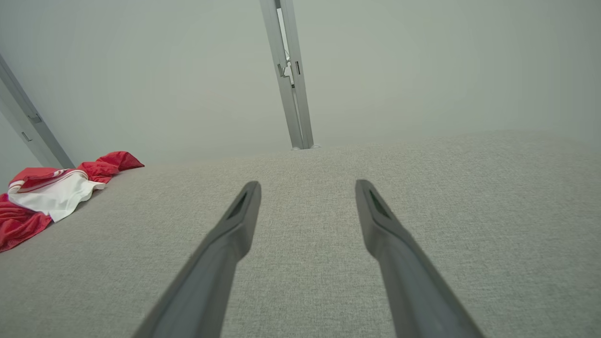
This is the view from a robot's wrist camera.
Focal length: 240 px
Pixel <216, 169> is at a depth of eighteen inches.
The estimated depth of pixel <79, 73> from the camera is thirty inches.
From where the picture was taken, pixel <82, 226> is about fourteen inches away.
